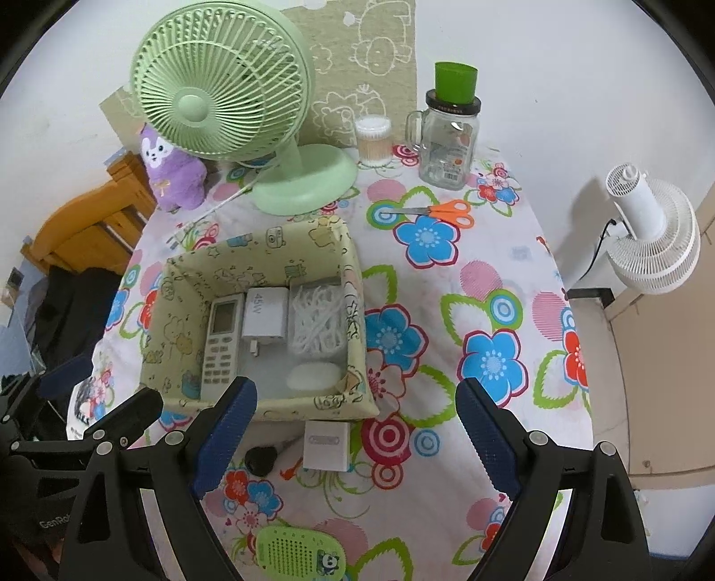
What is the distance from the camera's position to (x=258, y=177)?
1.302 ft

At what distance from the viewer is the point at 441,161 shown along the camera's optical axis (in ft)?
1.068

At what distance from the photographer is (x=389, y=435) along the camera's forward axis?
9.38 inches

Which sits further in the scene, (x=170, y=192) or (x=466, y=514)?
(x=170, y=192)

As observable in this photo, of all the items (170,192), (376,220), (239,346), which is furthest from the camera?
(170,192)

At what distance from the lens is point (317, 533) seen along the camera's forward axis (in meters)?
0.192

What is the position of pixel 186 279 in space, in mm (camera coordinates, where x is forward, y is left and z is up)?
(262, 187, 30)

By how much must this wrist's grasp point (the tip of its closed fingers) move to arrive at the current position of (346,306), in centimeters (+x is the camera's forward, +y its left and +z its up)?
(6.4, 0.7, 3.6)

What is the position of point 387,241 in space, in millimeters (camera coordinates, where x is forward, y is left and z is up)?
(337, -40, 81)

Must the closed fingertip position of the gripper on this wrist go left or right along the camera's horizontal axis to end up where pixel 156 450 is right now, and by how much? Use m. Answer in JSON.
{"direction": "left", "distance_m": 0.062}

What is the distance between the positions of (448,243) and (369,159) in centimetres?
20.0

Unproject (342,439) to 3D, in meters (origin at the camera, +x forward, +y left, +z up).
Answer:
(0.220, 0.011, -0.116)

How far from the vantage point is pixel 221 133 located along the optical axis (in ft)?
0.714

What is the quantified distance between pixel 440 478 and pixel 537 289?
9.56 inches

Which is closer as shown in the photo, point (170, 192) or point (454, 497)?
point (454, 497)

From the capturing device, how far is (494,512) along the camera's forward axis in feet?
0.608

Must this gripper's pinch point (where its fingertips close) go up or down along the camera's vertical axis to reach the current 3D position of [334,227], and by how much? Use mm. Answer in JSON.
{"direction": "up", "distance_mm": 104}

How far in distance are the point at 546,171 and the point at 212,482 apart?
27.89 inches

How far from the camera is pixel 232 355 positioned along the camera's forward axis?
0.851ft

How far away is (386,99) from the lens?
14.31 inches

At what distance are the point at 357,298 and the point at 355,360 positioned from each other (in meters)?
0.047

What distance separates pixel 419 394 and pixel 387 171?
13.20 inches

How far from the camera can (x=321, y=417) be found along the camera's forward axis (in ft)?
0.631

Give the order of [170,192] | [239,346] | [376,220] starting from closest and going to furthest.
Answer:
[239,346] < [376,220] < [170,192]

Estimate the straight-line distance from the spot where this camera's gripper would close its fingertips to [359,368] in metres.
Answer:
0.042

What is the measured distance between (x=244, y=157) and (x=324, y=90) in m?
0.203
